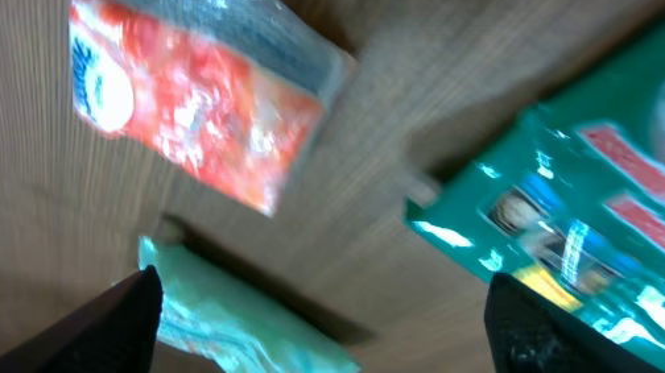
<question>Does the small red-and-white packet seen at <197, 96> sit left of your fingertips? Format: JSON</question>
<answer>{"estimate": true}</answer>
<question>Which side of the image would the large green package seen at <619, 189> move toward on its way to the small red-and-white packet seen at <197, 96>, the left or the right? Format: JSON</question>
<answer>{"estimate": "left"}</answer>
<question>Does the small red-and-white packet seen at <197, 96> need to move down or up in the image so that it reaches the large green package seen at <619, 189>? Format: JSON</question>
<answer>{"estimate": "down"}</answer>
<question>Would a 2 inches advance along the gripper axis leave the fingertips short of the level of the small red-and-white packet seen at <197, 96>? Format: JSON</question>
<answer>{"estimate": false}</answer>
